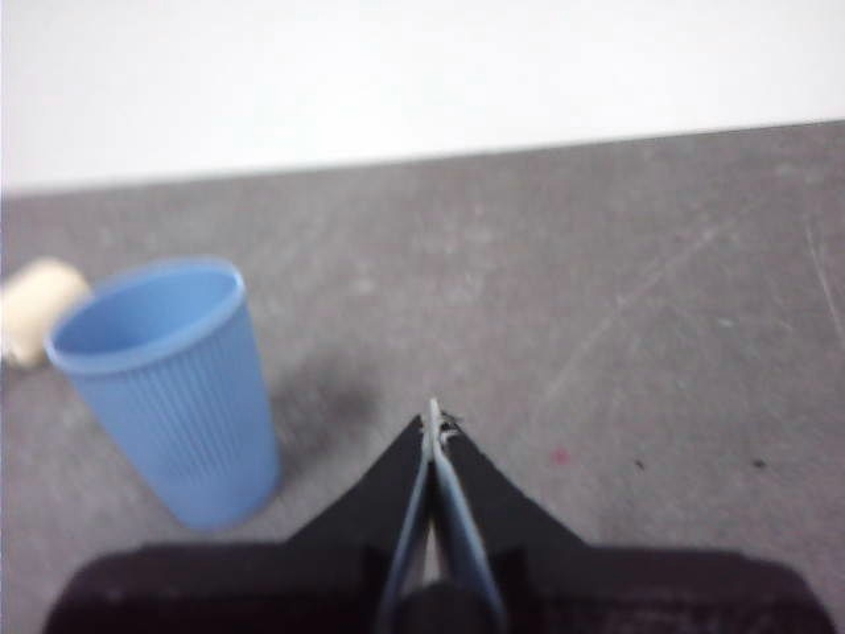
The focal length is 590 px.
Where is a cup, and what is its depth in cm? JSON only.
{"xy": [173, 383], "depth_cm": 23.5}
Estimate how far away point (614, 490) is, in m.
0.272
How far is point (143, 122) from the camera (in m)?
0.752
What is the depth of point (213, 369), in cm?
24.4
